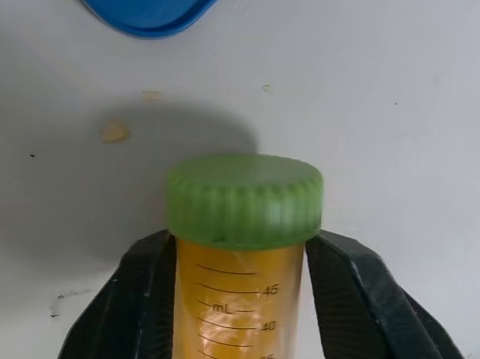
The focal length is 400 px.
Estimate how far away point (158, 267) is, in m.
0.085
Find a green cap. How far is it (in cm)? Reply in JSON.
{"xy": [231, 201], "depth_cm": 8.1}
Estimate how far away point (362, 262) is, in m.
0.077
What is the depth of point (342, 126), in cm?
10.6
